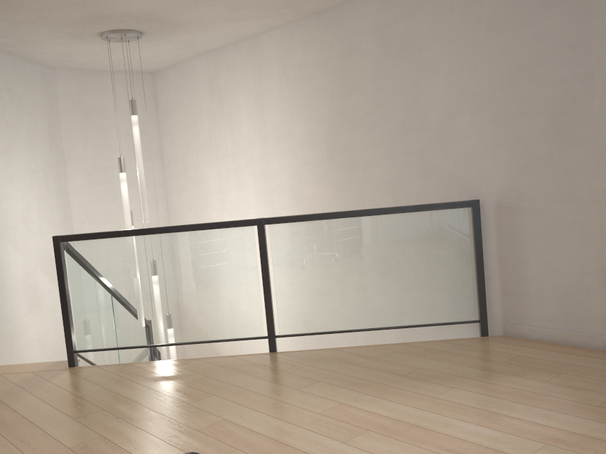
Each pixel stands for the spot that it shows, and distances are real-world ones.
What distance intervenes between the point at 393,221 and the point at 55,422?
100 inches

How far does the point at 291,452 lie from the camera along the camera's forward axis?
2.99 meters

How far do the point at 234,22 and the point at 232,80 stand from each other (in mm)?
1029

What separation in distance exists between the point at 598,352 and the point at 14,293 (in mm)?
4922

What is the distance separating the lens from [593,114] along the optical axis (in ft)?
12.8

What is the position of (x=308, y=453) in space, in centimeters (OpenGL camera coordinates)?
(3, -106, -295)

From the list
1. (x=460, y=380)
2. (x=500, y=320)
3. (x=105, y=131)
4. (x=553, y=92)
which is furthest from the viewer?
(x=105, y=131)

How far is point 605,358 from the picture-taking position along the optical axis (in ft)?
12.7

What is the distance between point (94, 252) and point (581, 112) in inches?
139

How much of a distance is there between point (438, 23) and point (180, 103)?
12.3 ft

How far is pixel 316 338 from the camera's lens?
242 inches

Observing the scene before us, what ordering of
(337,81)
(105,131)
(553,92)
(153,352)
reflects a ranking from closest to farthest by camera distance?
(553,92) < (337,81) < (153,352) < (105,131)

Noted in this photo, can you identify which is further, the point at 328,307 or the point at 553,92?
the point at 328,307

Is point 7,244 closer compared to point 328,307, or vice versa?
point 328,307

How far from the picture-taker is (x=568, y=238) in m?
4.11

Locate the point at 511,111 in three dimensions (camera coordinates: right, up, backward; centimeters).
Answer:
(143, 79, -431)

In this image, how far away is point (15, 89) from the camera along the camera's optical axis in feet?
20.3

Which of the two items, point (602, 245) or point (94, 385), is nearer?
point (602, 245)

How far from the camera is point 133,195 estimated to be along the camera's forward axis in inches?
303

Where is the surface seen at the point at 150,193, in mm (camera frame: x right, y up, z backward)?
(-1887, 415, -7852)

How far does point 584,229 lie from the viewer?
4030 mm

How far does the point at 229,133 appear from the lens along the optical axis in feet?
22.4

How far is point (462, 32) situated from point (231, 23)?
2.20m
